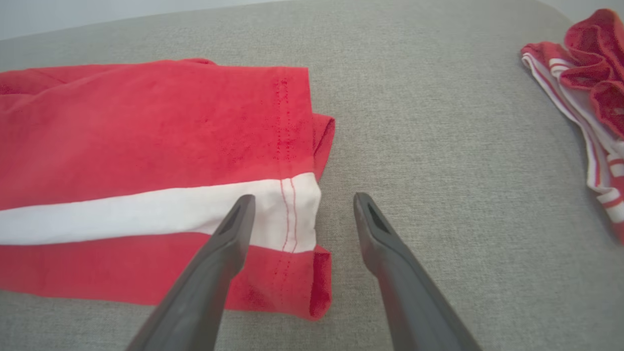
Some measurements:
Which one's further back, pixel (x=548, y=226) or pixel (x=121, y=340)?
Pixel (x=548, y=226).

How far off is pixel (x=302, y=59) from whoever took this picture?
Roughly 237 millimetres from the viewpoint.

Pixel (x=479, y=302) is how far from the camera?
Looks like 124 millimetres.

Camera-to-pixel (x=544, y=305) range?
It's roughly 122 millimetres from the lens.

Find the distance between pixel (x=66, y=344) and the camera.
Roughly 122 millimetres.

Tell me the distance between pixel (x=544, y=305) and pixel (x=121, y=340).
roughly 228 millimetres

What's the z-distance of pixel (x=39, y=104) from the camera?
Roughly 156 millimetres from the viewpoint.

